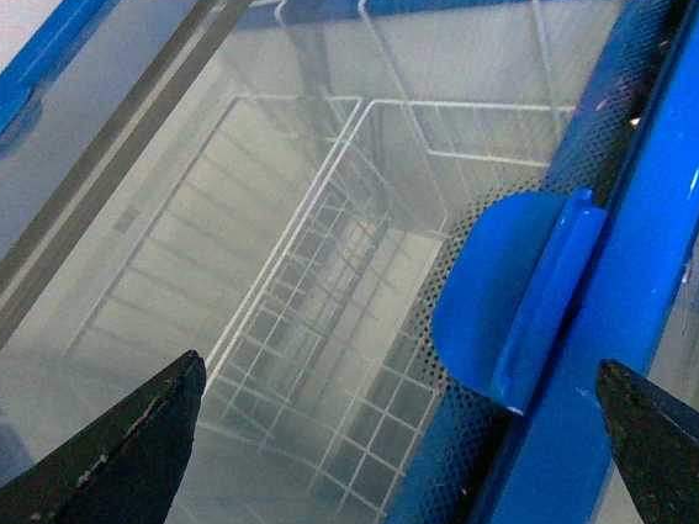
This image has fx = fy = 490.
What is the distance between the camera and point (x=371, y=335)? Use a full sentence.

From the viewpoint of this photo, point (x=371, y=335) is 24.2 inches away.

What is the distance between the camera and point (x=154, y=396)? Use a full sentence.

From the viewpoint of this photo, point (x=154, y=396) is 3.2 inches away.

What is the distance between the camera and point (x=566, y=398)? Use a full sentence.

From the viewpoint of this photo, point (x=566, y=398) is 5.8 inches away.

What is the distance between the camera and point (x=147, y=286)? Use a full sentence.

From the viewpoint of this photo, point (x=147, y=286) is 23.3 inches away.

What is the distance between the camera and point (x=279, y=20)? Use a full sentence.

From the viewpoint of this photo, point (x=279, y=20) is 18.6 inches away.

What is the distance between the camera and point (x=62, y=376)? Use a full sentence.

From the viewpoint of this photo, point (x=62, y=376) is 19.6 inches away.

